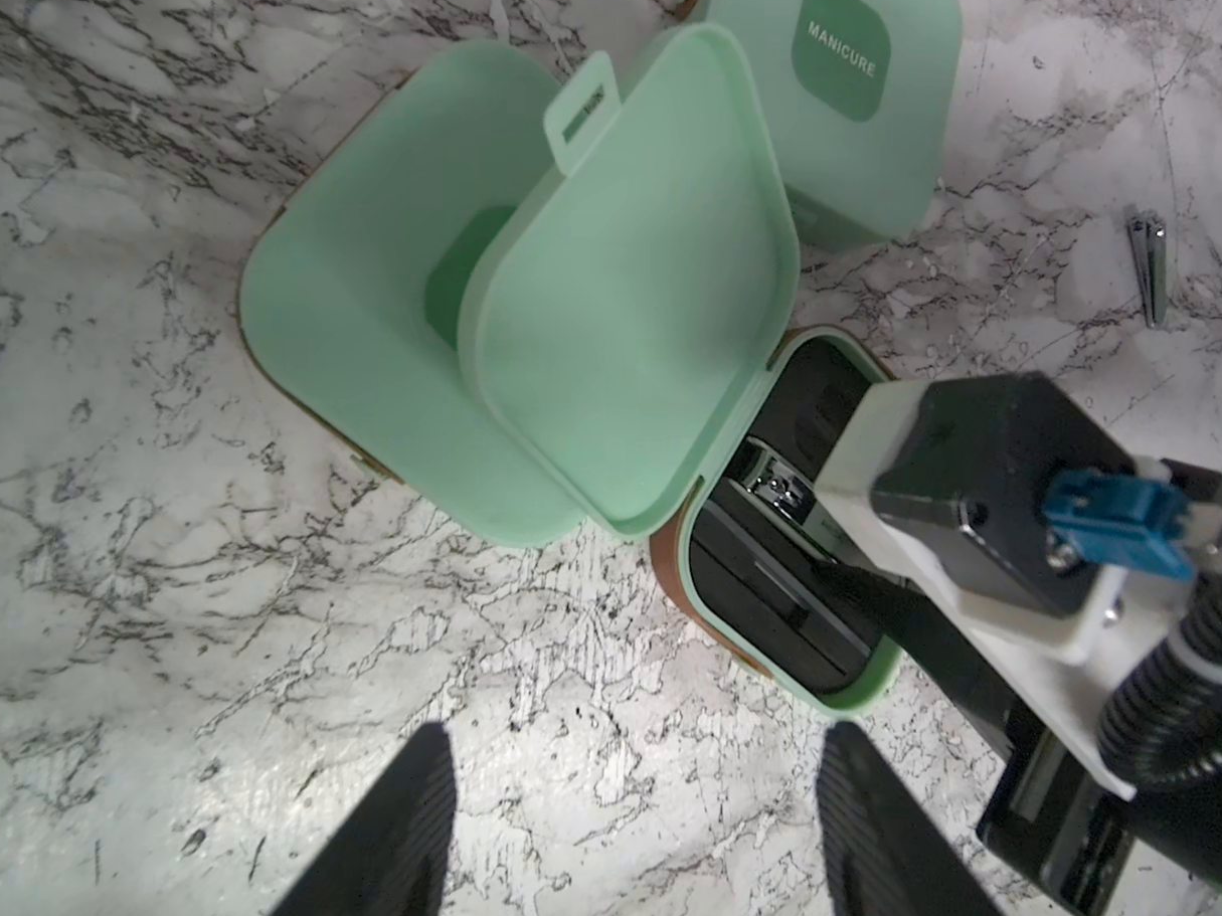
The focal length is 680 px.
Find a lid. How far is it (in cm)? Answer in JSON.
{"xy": [634, 285], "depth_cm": 16.3}
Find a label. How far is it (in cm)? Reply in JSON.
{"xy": [841, 46], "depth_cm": 22.8}
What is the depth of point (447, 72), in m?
0.172
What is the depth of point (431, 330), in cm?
17.0
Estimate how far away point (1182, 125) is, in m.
0.362
